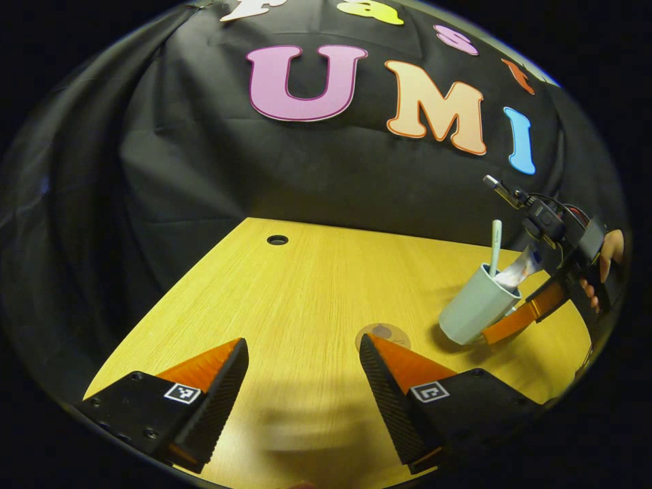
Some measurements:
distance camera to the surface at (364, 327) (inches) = 11.8
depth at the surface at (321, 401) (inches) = 7.1
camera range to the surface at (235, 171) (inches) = 21.8
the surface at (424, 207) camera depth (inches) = 23.6
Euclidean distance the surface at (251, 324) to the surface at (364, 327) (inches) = 6.5
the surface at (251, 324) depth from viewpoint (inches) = 10.9
